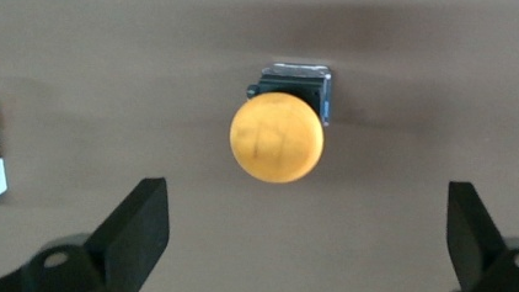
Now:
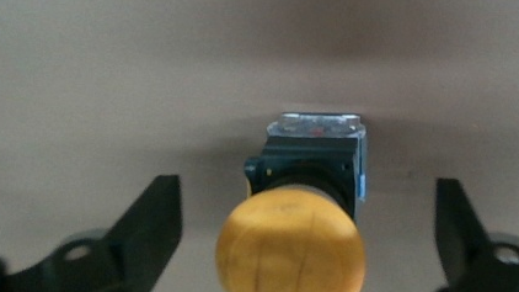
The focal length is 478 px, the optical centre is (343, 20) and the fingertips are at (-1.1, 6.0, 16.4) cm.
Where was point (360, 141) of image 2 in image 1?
[327, 80]
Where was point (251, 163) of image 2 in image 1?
[251, 88]
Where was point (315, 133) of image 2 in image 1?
[295, 74]
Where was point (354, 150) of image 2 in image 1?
[322, 85]
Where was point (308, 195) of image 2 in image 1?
[290, 97]
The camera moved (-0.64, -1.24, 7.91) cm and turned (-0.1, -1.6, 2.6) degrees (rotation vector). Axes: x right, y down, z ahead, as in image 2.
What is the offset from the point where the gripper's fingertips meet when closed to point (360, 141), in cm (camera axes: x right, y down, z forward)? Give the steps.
Match in image 1: (327, 80)
Lens distortion: small
Corrected for the turn = (327, 80) rotated by (0.1, 1.6, -2.6) degrees = (343, 79)
Disparity in y = 79 - 141 = -62 px
Pixels from centre = 79 - 20 = 59 px
Depth = (focal length * move down - pixels from centre * move ahead) / disparity = (478 * (-1.24) - 59 * 7.91) / (-62) = (-592.72 - 466.69) / (-62) = -1059.41 / (-62) = 17.1 cm
Right of the camera = (x - centre x) * depth / focal length = (360 - 343) * 17.1 / 478 = 0.6 cm
Down from the camera = (y - centre y) * depth / focal length = (141 - 20) * 17.1 / 478 = 4.3 cm
From the fingertips = (right, down, depth) - fingertips = (0.6, 4.3, 17.1) - (-1.1, 6.0, 16.4) = (1.7, -1.7, 0.7) cm
Between the fingers? maybe
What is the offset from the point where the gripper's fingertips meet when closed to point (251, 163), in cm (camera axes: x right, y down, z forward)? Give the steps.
Match in image 1: (251, 88)
Lens distortion: small
Corrected for the turn = (251, 88) rotated by (0.1, 1.6, -2.6) degrees = (268, 91)
Disparity in y = 91 - 163 = -72 px
Pixels from centre = 91 - 20 = 71 px
Depth = (focal length * move down - pixels from centre * move ahead) / disparity = (478 * (-1.24) - 71 * 7.91) / (-72) = (-592.72 - 561.61) / (-72) = -1154.33 / (-72) = 16.0 cm
Right of the camera = (x - centre x) * depth / focal length = (251 - 343) * 16.0 / 478 = -3.1 cm
Down from the camera = (y - centre y) * depth / focal length = (163 - 20) * 16.0 / 478 = 4.8 cm
From the fingertips = (right, down, depth) - fingertips = (-3.1, 4.8, 16.0) - (-1.1, 6.0, 16.4) = (-2.0, -1.2, -0.4) cm
Between the fingers? maybe
